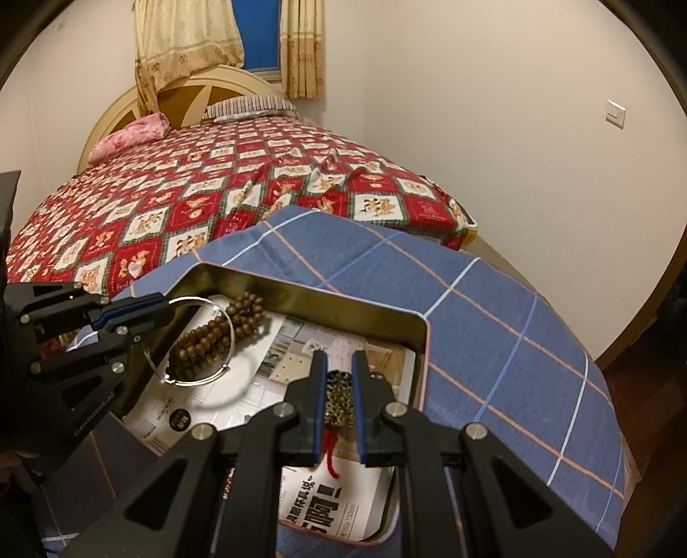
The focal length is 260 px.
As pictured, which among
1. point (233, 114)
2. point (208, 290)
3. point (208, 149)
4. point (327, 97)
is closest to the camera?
point (208, 290)

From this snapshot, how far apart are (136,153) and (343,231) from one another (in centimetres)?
145.0

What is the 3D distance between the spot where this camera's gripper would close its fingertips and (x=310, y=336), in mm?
85

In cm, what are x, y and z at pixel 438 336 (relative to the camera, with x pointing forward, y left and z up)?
(21.5, -9.0, -3.8)

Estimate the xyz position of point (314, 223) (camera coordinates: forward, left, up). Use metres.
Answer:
(0.297, 0.024, 0.080)

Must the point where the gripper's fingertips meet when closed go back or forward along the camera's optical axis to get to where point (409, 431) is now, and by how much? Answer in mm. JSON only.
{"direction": "back", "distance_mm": 66}

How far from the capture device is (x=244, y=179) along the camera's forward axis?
1.423ft

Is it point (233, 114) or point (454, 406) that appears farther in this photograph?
point (233, 114)

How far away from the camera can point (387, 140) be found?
5.906ft

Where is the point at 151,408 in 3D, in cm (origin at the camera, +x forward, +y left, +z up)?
(15.0, 14.1, -8.9)

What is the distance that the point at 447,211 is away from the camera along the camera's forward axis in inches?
17.37

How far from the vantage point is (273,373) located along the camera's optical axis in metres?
0.186

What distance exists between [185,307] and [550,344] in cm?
35.3

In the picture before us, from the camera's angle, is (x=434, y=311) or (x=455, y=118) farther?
(x=455, y=118)

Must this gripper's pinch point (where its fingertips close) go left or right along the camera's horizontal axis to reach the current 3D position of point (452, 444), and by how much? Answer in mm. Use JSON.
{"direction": "right", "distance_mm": 32}

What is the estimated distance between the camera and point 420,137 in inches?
57.57

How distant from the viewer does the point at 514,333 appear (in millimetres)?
212

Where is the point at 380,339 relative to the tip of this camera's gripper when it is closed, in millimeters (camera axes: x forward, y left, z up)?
(78, -35, -1)

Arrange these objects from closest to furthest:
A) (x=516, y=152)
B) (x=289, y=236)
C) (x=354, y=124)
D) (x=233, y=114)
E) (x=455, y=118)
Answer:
(x=289, y=236), (x=516, y=152), (x=455, y=118), (x=233, y=114), (x=354, y=124)

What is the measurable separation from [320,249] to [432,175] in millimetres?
1547

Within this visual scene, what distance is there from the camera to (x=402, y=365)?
0.190m

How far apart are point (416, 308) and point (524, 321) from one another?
0.400ft

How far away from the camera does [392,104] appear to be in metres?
1.568

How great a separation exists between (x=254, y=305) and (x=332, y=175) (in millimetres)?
337

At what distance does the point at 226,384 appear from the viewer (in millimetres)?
176

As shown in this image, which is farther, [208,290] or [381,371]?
[208,290]

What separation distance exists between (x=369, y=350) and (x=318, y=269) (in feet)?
0.329
